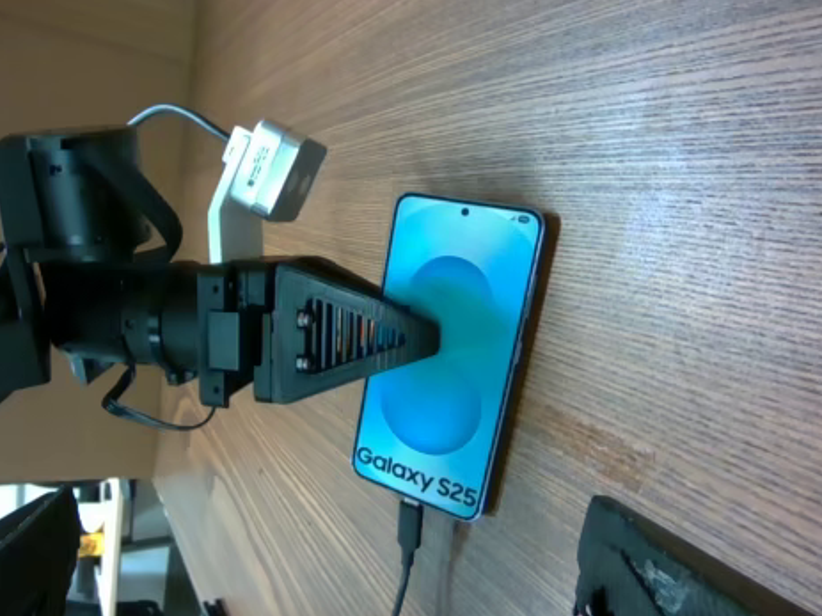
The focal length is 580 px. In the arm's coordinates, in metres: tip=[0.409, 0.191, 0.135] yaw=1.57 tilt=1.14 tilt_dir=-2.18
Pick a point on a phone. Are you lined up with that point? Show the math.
Phone: pixel (464, 256)
Going straight down, the gripper lands at: (773, 463)
Offset right in the image ~ -0.107 m
Offset up in the image ~ 0.078 m
Image right, in the arm's axes = (cos(yaw), sin(yaw)) = (cos(1.57), sin(1.57)) = (0.001, 1.000)
Image up, in the arm's axes = (-sin(yaw), cos(yaw)) = (-1.000, 0.001)
Move = offset right * image right + offset up * image up = -0.107 * (0.001, 1.000) + 0.078 * (-1.000, 0.001) = (-0.078, -0.107) m
New position = tip + move = (0.409, 0.191) + (-0.078, -0.107) = (0.331, 0.084) m
Length of the move = sqrt((-0.078)**2 + (-0.107)**2) = 0.132 m
Lined up (within 0.02 m)? 0.132 >= 0.02, so no
